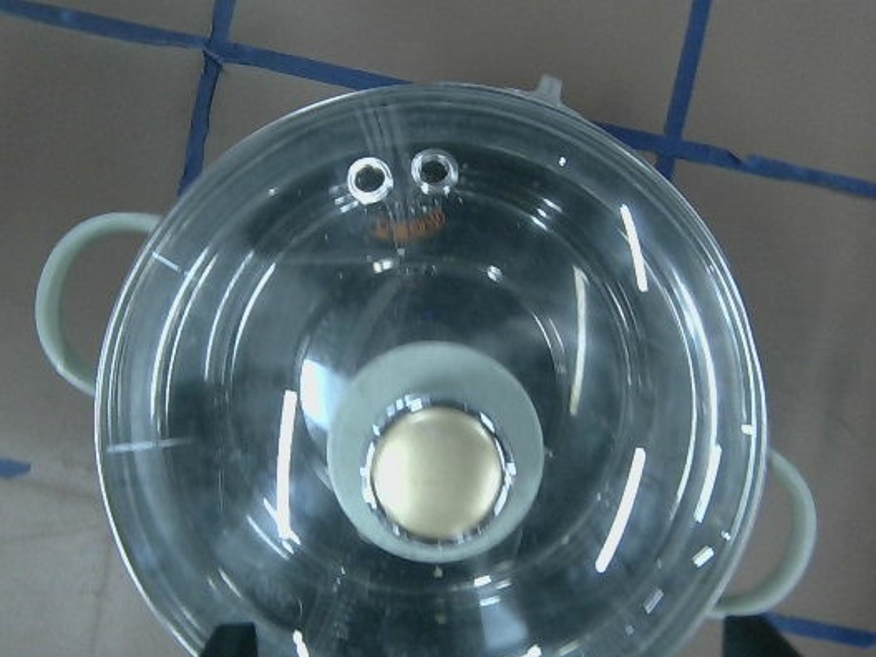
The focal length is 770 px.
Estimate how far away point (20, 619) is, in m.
0.421
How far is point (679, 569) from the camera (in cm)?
28.9
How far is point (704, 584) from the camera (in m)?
0.283
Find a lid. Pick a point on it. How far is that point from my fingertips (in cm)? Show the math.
Where the fingertips would meet: at (484, 636), depth ≈ 16.0 cm
Lid: at (430, 399), depth ≈ 22.4 cm
Forward = object depth − fingertip depth = 22.4 − 16.0 = 6.4 cm
Right of the fingertips ≈ -1.1 cm
Down from the fingertips ≈ -4.6 cm
Total distance = √(forward² + right² + down²) = √(6.4² + (-1.1)² + (-4.6)²) = 8.0 cm
